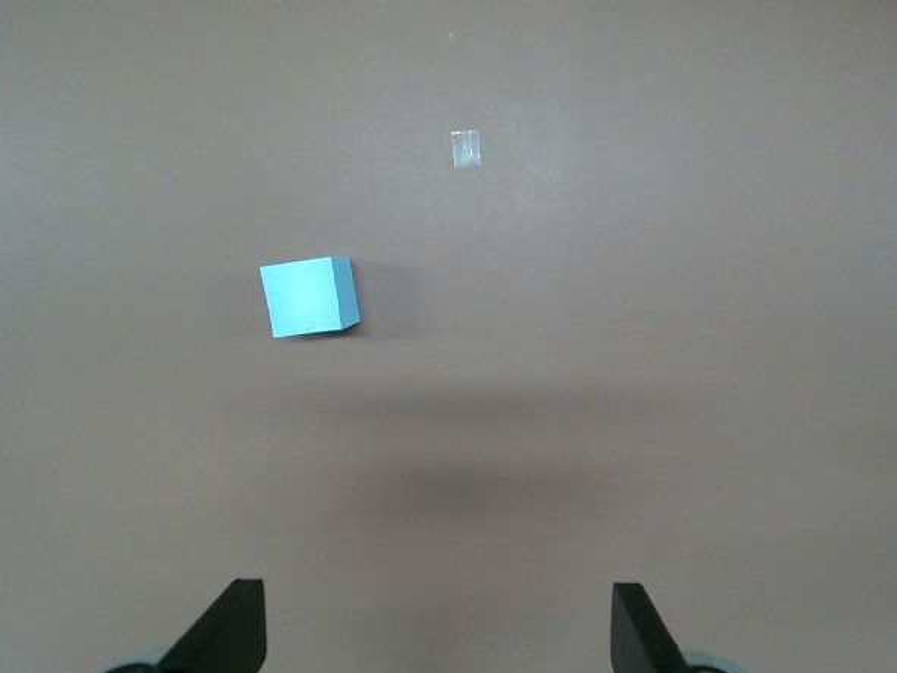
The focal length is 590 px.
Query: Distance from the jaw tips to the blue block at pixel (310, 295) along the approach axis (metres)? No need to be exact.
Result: roughly 0.33 m
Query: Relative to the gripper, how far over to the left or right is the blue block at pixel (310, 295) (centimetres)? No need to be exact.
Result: 13 cm to the left
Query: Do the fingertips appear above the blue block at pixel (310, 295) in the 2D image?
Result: no
